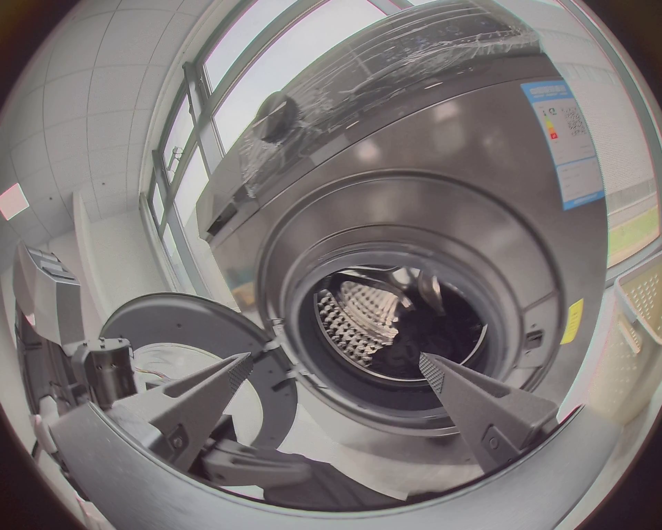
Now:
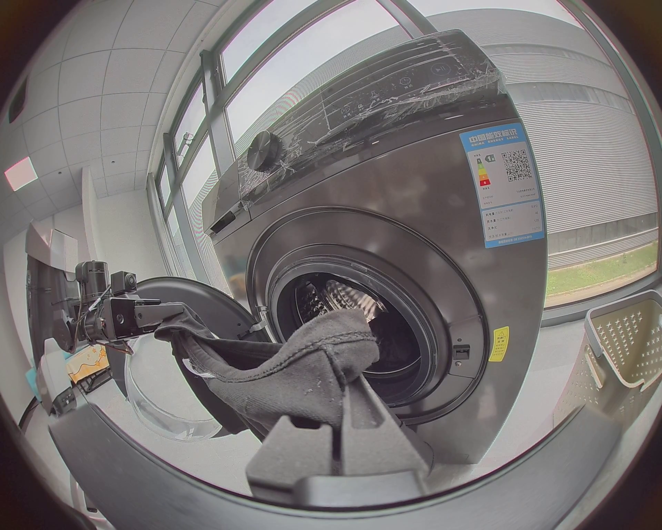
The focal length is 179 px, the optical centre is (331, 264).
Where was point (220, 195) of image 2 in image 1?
[217, 186]
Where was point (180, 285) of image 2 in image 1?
[176, 303]
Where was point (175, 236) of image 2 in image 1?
[172, 255]
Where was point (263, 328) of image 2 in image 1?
[279, 346]
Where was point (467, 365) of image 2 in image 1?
[536, 354]
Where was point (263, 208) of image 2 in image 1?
[277, 190]
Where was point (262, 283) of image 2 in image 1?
[275, 289]
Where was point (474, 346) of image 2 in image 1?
[548, 329]
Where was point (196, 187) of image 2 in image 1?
[189, 202]
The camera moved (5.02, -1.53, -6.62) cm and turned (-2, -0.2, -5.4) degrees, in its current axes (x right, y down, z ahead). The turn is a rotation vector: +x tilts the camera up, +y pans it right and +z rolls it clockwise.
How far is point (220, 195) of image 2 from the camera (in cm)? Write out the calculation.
Match in image 1: (217, 186)
Lens distortion: too large to triangulate
Estimated depth ≈ 32.3 cm
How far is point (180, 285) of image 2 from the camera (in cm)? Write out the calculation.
Match in image 1: (176, 303)
Lens distortion: too large to triangulate
Estimated depth ≈ 30.8 cm
